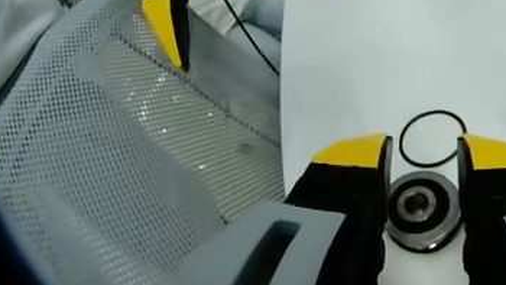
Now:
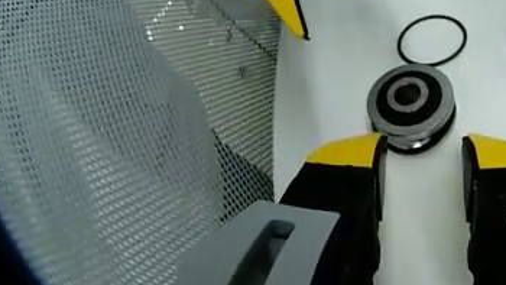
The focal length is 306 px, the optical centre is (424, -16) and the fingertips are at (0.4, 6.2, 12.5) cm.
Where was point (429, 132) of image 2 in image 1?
[440, 238]
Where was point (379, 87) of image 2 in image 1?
[387, 196]
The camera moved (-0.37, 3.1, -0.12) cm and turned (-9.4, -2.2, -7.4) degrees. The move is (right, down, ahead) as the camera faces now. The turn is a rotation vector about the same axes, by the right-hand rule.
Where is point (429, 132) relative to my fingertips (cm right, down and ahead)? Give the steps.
In image 1: (440, 238)
Lens distortion: too large to triangulate
Depth ~ 12.1 cm
Right of the camera ~ 0.2 cm
Down from the camera ~ 6.3 cm
Offset = (right, down, depth) - fingertips = (0.2, 6.3, 12.1) - (0.4, 6.2, 12.5) = (-0.2, 0.1, -0.4) cm
If I closed now, would that point be between the fingertips? yes
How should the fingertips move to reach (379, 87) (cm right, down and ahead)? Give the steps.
In image 1: (387, 196)
Lens distortion: too large to triangulate
Depth ~ 14.4 cm
Right of the camera ~ -2.2 cm
Down from the camera ~ 5.1 cm
Offset = (right, down, depth) - fingertips = (-2.2, 5.1, 14.4) - (0.4, 6.2, 12.5) = (-2.6, -1.1, 1.9) cm
If I closed now, would that point be between the fingertips? no
